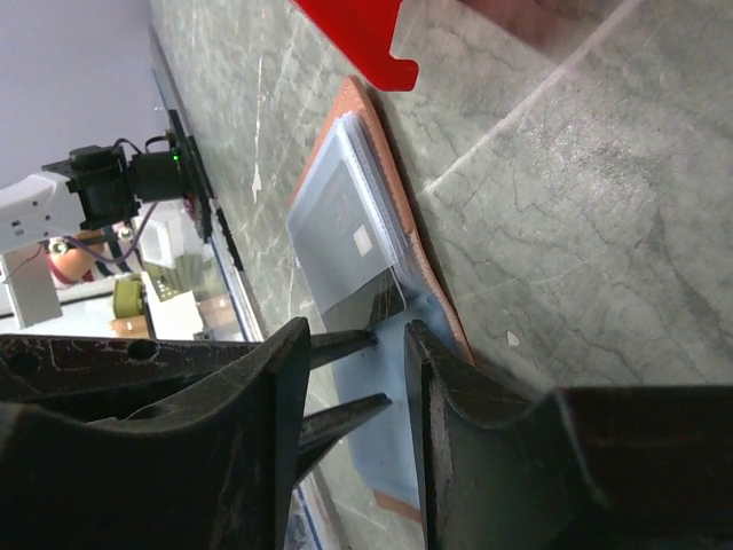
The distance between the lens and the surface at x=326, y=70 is 180mm.
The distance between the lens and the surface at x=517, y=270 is 111mm.
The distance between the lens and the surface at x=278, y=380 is 100mm.
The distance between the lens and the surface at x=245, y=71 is 283mm.
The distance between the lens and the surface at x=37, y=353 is 139mm.
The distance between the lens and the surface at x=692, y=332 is 77mm.
